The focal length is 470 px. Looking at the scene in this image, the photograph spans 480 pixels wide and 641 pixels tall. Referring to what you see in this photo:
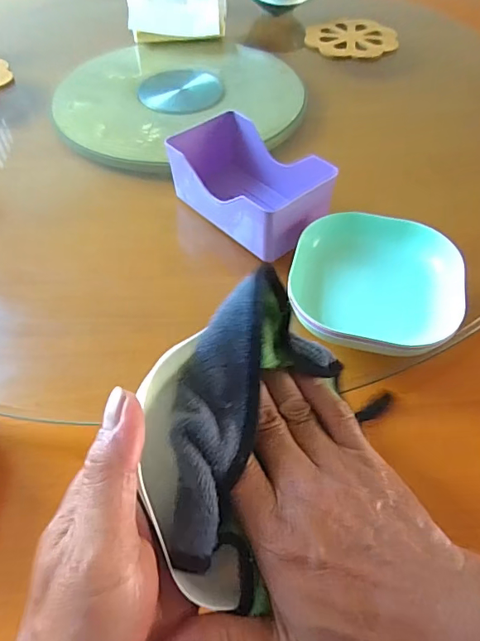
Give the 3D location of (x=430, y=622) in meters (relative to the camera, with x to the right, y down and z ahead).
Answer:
(0.082, 0.130, 0.203)

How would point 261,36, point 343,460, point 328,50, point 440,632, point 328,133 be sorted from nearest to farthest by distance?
1. point 440,632
2. point 343,460
3. point 328,133
4. point 328,50
5. point 261,36

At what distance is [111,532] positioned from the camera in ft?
0.601

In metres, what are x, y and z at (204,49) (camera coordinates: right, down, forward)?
(-0.056, -0.419, 0.729)

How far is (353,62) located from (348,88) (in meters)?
0.061

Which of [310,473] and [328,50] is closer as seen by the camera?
[310,473]

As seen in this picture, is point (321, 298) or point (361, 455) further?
point (321, 298)

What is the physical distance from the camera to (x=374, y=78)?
2.125 feet

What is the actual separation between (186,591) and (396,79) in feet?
2.159

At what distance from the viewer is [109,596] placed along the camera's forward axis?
0.574ft

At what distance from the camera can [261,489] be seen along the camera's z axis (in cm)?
23.2

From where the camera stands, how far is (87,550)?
0.585 ft

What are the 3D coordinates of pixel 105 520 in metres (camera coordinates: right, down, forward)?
(-0.053, 0.078, 0.184)

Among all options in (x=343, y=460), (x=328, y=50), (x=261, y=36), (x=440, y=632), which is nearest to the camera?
(x=440, y=632)

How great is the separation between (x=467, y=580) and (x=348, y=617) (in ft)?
0.187

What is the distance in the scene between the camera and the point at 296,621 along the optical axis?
0.683ft

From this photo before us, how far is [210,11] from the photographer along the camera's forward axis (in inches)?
27.31

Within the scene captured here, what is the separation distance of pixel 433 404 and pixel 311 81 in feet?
1.642

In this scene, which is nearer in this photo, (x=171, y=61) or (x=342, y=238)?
(x=342, y=238)

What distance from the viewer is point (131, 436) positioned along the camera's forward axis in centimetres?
19.9

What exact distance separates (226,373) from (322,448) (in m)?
0.069

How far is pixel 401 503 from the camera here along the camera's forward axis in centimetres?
24.0

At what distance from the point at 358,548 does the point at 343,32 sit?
755mm
